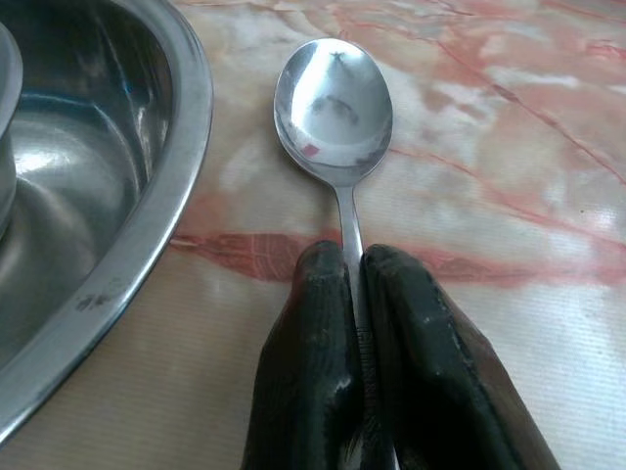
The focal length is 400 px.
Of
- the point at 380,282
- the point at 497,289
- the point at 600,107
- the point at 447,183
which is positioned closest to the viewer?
the point at 380,282

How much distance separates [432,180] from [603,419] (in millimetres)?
75

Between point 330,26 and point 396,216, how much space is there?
0.111m

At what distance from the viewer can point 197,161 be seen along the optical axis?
8.6 cm

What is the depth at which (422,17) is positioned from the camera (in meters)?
0.192

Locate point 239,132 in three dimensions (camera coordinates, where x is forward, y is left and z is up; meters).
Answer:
(0.133, 0.024, 0.034)

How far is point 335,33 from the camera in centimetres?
17.7

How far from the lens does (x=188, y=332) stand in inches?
3.73

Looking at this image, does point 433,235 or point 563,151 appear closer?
point 433,235

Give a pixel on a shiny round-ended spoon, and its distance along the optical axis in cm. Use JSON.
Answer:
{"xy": [335, 98], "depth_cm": 14.5}

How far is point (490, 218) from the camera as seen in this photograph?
119 mm

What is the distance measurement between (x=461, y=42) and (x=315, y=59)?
7.6cm

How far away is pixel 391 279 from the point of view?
3.06 inches

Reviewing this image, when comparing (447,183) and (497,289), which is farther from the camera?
(447,183)

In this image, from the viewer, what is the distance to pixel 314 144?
0.138m

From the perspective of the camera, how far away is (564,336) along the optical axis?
99mm

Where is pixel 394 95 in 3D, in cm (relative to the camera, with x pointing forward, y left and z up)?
(14.9, -3.2, 5.2)

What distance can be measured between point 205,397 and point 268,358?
0.030 m
